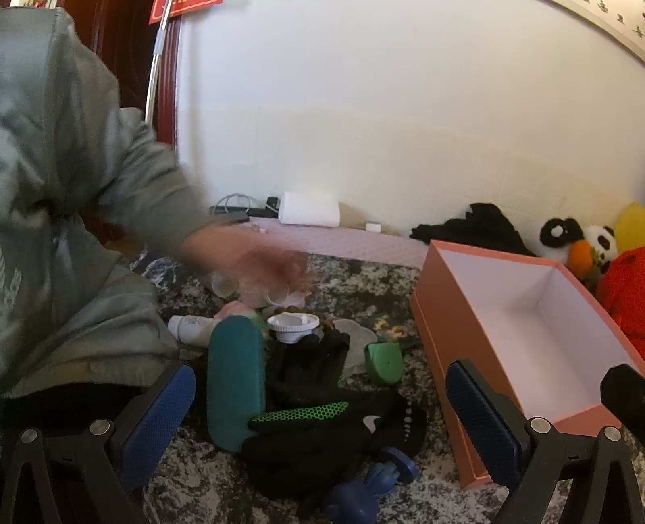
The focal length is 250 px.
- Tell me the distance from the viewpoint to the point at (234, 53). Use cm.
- ~61.7cm
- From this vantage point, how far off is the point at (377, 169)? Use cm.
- ~71.0cm
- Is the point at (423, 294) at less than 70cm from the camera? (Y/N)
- Y
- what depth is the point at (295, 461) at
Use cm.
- ~19.2cm
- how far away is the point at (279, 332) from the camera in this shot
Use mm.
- ~316mm
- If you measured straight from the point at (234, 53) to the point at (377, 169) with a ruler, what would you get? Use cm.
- ~58.4cm
